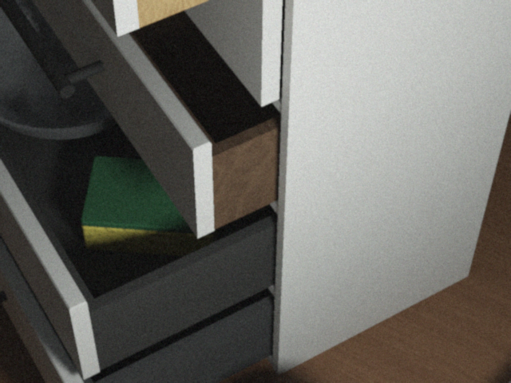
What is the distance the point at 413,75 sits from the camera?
2.444ft

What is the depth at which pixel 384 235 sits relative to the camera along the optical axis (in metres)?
0.874

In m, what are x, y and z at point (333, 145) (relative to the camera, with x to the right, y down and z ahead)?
(0.048, -0.029, 0.753)

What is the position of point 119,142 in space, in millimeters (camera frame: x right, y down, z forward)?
(-106, -38, 946)

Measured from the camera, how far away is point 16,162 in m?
0.933

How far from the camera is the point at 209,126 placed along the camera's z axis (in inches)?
32.51

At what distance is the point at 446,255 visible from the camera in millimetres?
953

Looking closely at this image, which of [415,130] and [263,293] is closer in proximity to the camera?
[415,130]

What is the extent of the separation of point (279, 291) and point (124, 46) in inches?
8.44

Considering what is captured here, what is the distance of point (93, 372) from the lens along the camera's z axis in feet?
2.678

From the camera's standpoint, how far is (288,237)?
0.803 meters

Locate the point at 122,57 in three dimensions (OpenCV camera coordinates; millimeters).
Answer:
(-82, -83, 751)

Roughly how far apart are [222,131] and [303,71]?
0.152 m

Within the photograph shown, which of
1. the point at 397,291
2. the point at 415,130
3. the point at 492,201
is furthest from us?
the point at 492,201

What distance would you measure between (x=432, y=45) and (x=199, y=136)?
153 mm

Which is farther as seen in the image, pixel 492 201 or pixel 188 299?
pixel 492 201

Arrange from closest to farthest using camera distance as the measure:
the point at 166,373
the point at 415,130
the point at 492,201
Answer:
the point at 415,130 → the point at 166,373 → the point at 492,201

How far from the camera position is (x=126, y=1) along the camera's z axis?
1.928ft

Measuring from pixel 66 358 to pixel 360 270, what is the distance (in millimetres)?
222

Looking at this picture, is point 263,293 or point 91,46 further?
point 263,293

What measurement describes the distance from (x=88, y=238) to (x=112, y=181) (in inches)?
1.76

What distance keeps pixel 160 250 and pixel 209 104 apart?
0.114 metres

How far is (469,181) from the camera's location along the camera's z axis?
34.81 inches
